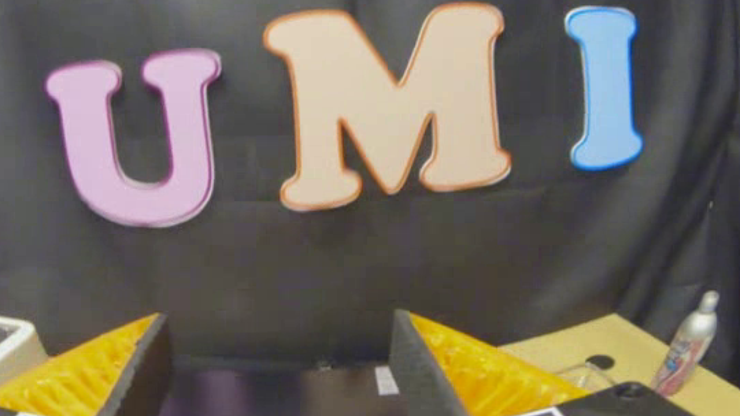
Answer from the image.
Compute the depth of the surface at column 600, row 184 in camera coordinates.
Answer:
701 millimetres
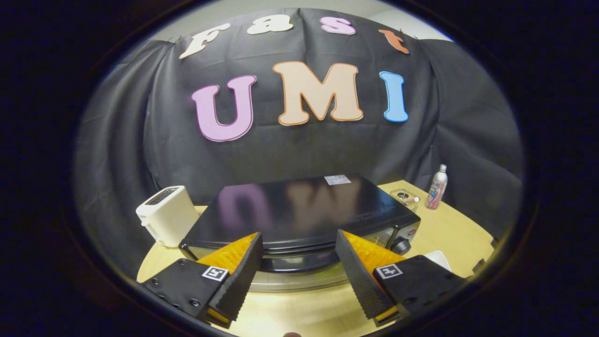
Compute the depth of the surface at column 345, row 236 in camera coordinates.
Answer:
126 millimetres
